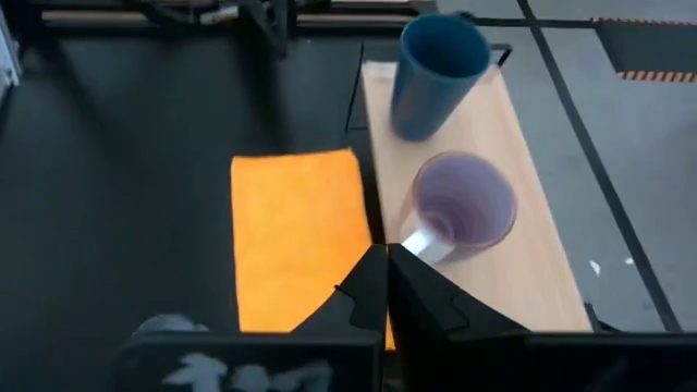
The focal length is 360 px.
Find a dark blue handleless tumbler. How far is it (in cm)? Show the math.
Position in the image: (443, 47)
Opposite edges: (396, 72), (474, 84)
Size in pixels = √((474 - 396)² + (84 - 72)²) = 79 px
Real size ≈ 7.6 cm
Depth = focal length · real size / size in pixels = 360 · 7.6 / 79 = 34.6 cm
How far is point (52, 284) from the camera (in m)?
0.44
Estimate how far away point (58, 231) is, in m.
0.47
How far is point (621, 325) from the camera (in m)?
1.39
